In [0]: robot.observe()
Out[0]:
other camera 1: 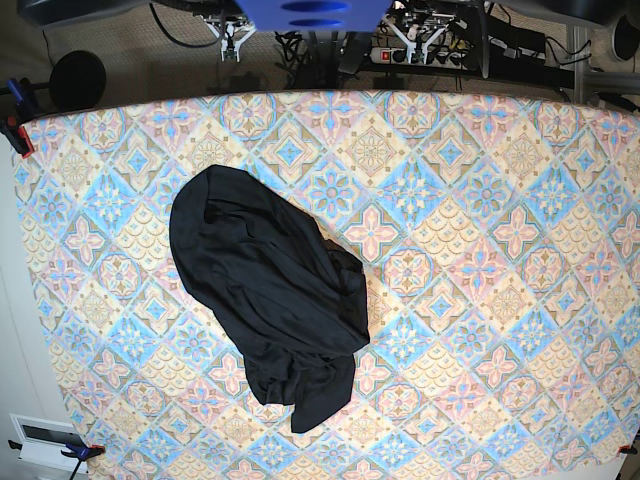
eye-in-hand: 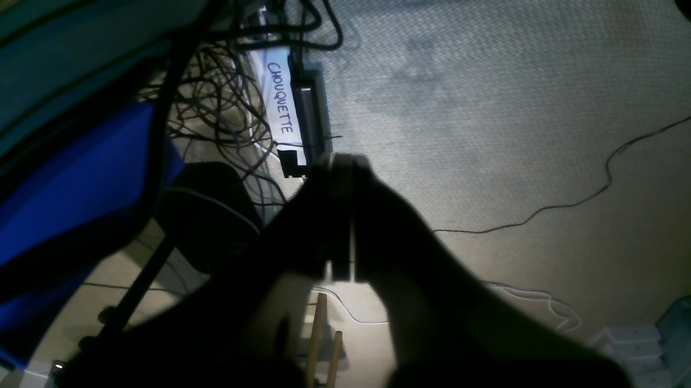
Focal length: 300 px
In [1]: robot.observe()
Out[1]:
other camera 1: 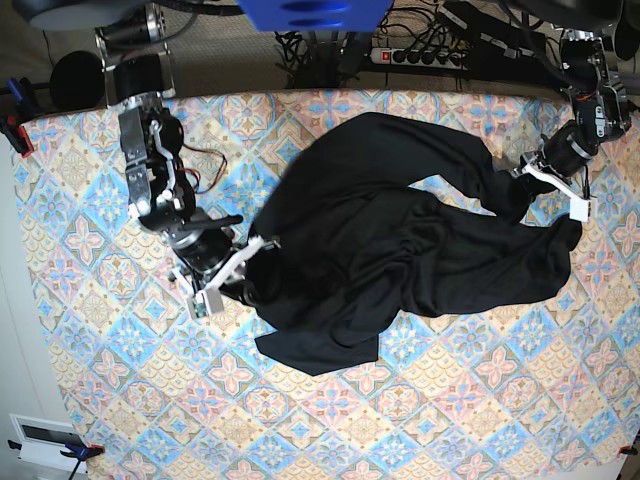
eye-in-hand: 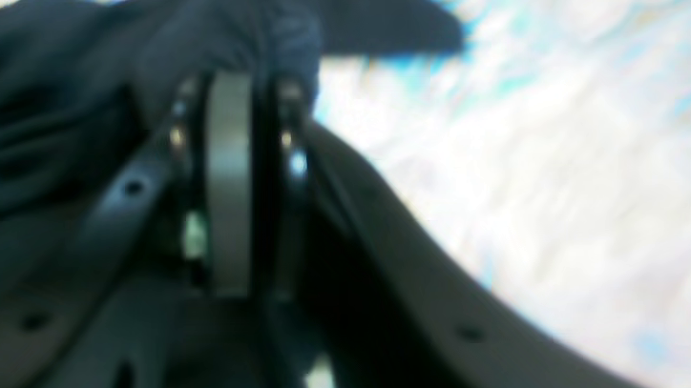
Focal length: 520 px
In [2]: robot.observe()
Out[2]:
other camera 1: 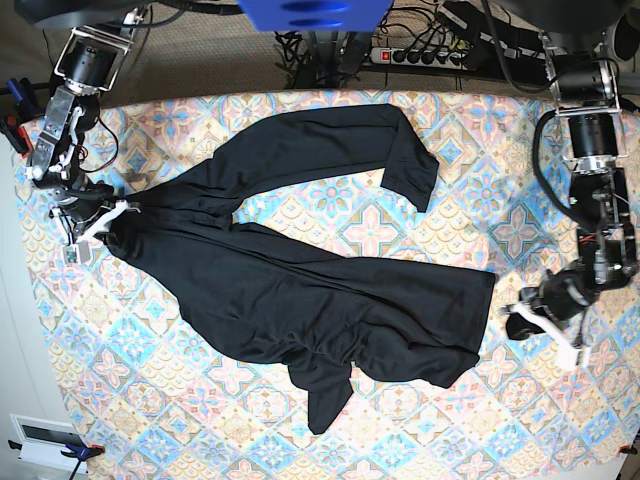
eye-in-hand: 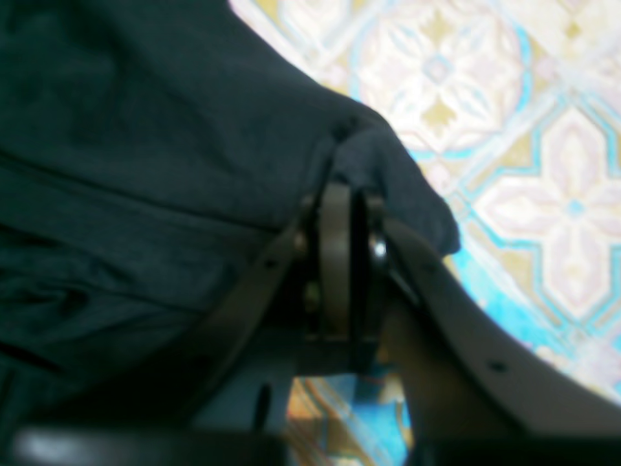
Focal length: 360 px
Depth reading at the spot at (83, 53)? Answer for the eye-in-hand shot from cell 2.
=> around 16.9 cm
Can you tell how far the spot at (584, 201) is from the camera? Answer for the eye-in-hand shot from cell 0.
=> around 74.4 cm
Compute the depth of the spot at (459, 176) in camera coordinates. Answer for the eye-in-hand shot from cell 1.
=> around 26.1 cm
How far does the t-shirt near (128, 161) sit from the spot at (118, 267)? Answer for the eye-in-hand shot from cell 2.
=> around 4.6 cm
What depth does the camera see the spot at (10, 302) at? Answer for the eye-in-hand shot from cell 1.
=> around 5.8 cm
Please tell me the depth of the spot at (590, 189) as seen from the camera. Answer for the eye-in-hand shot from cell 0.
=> around 72.3 cm
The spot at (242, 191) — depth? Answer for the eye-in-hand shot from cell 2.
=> around 15.3 cm
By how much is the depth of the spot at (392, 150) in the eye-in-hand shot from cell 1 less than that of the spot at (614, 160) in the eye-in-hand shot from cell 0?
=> 40.5 cm
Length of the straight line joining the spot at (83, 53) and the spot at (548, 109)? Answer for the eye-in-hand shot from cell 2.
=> around 21.1 cm
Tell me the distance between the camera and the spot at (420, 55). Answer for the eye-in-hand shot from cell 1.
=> around 28.4 cm
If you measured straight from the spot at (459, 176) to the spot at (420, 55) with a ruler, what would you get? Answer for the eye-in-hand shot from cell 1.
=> around 7.0 cm
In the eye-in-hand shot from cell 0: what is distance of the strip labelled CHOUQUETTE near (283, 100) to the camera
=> around 55.0 cm
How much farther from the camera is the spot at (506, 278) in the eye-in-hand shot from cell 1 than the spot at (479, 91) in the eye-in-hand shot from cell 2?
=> 8.8 cm
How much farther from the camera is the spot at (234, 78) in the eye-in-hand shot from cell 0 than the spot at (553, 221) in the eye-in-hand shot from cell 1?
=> 32.5 cm
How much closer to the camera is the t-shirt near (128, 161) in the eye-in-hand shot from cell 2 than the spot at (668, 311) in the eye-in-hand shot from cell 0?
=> 86.1 cm
